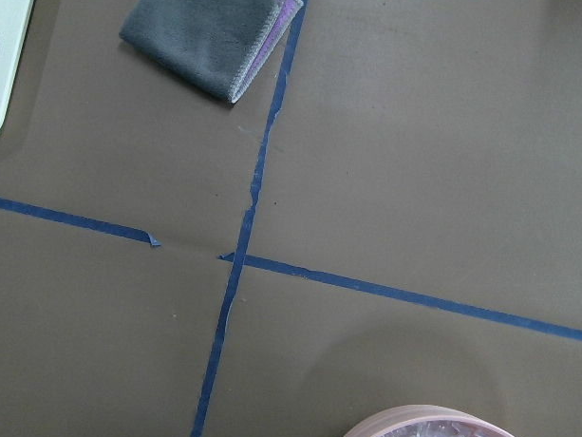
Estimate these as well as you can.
Input: Now find how far the surface at (509, 260) is from the surface at (356, 370).
(A) 2.3 cm
(B) 9.2 cm
(C) 18.2 cm
(D) 4.6 cm
Output: (C)
Input: Not the pixel distance, the real one: how far is the surface at (131, 15) from the surface at (86, 25)?
(A) 0.6 cm
(B) 1.3 cm
(C) 2.5 cm
(D) 4.9 cm
Output: (D)
Input: Tell me the distance between the camera and the surface at (508, 130).
(A) 22.6 cm
(B) 42.9 cm
Output: (B)
Input: I need to know if the surface at (86, 25) is closer than 20 cm to the camera.
(A) Yes
(B) No
Output: (B)
Input: The surface at (179, 79) from the surface at (253, 223), distance?
(A) 15.1 cm
(B) 9.1 cm
(C) 25.2 cm
(D) 41.9 cm
Output: (A)
Input: I'd like the distance from the camera to the surface at (131, 15).
(A) 19.3 cm
(B) 39.0 cm
(C) 78.9 cm
Output: (B)
Input: Is the camera more than 30 cm away from the surface at (179, 79)?
(A) No
(B) Yes
Output: (B)
